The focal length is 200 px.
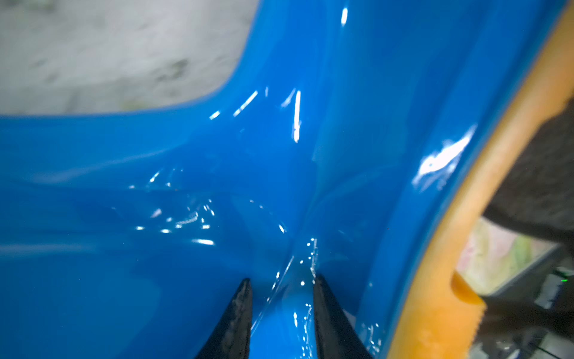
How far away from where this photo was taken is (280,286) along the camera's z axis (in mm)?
103

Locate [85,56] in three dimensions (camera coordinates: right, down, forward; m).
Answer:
(-0.070, -0.039, 0.071)

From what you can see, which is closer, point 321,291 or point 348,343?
point 348,343

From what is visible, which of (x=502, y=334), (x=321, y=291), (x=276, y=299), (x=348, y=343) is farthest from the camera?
(x=502, y=334)

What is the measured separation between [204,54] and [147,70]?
0.073 ft

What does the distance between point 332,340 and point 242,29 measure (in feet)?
0.36

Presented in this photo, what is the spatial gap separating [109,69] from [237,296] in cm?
9.3

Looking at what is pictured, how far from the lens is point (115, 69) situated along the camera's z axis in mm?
74

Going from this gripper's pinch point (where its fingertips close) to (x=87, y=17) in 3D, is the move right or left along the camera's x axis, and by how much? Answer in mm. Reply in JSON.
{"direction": "left", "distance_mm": 67}

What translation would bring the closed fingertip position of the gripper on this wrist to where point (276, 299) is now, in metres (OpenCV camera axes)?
(-0.003, 0.009, 0.008)

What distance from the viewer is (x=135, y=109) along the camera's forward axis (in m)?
0.08

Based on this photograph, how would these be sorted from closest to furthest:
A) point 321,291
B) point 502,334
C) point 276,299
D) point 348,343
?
point 348,343
point 321,291
point 276,299
point 502,334

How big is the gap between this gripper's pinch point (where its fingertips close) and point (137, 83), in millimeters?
102

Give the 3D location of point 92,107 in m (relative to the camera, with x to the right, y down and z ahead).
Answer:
(-0.071, -0.023, 0.075)

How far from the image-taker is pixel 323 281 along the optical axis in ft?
0.29

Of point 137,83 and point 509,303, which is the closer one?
point 137,83

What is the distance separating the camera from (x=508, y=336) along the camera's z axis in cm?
20.4

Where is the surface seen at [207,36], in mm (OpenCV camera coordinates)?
(-30, -52, 80)

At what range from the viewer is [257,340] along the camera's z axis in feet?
0.34

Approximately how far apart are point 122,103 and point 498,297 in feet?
1.10

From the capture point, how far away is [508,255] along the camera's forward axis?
0.20m

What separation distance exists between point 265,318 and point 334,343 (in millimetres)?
52

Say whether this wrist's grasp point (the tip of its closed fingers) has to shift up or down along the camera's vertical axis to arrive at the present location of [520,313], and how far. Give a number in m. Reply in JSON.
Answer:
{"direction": "down", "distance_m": 0.082}

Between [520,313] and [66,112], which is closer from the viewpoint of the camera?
[66,112]

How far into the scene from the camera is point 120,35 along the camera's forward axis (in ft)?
0.24

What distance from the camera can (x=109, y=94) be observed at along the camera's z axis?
0.07 meters

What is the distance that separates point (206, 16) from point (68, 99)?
5.8 cm
